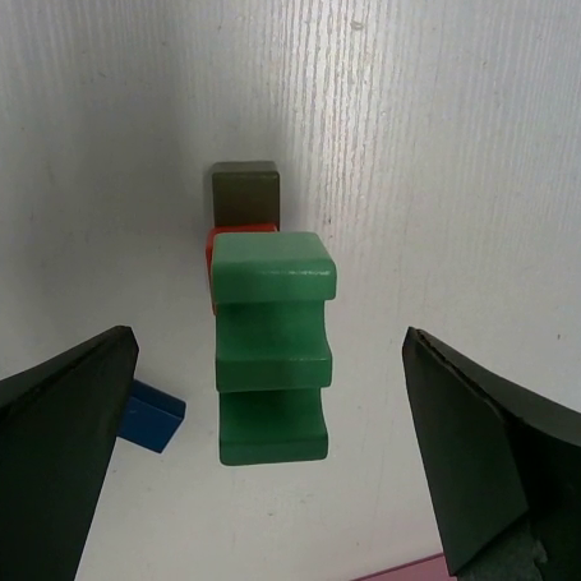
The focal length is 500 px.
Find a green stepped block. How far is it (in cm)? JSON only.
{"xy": [273, 280], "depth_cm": 12.2}
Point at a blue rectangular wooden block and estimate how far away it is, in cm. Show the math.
Location: (155, 414)
Edge pixels: (139, 444), (161, 392)
Size in the image = sqrt((161 - 139)**2 + (444 - 392)**2) = 56 px
Real size ~ 3.1 cm
Distance = focal length * real size / size in the image = 500 * 3.1 / 56 = 27.7 cm
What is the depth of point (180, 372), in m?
0.280
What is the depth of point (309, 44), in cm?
22.3
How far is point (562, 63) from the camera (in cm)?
23.6
